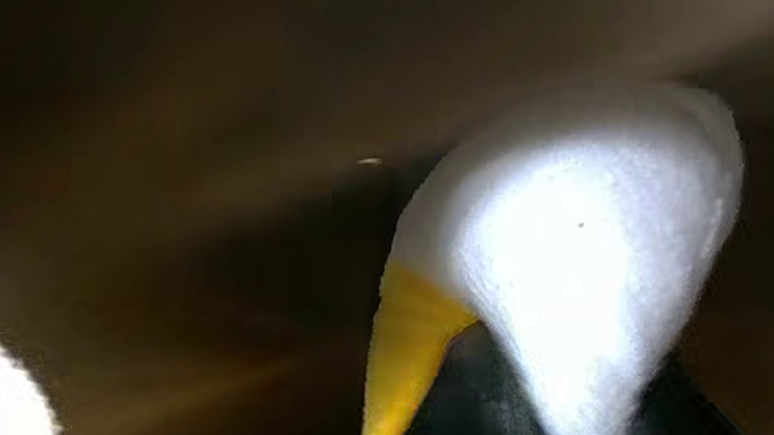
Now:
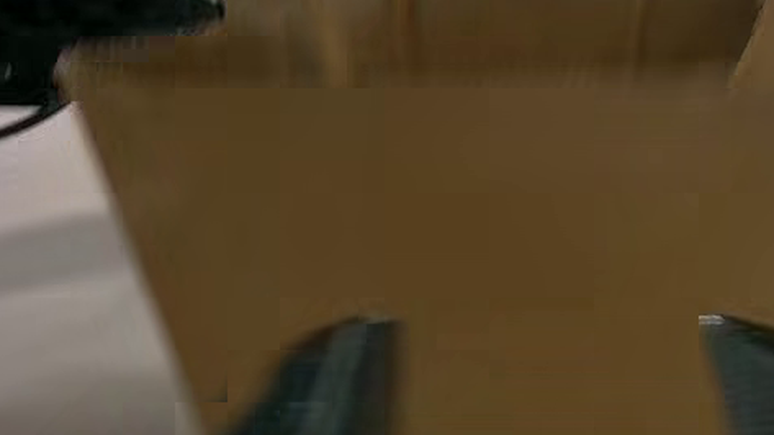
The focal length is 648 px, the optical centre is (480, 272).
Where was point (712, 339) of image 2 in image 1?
on the gripper
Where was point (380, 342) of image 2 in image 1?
on the gripper
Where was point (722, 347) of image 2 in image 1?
on the gripper
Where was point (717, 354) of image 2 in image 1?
on the gripper
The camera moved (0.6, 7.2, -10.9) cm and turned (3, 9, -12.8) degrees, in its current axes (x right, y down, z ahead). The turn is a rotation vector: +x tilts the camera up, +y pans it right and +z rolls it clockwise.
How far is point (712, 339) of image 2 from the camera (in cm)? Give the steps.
Match in image 1: it moves with the camera, so can't triangulate
Depth by eye ≈ 9.7 cm
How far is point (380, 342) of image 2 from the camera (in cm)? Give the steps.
Match in image 1: it moves with the camera, so can't triangulate
Depth by eye ≈ 8.4 cm
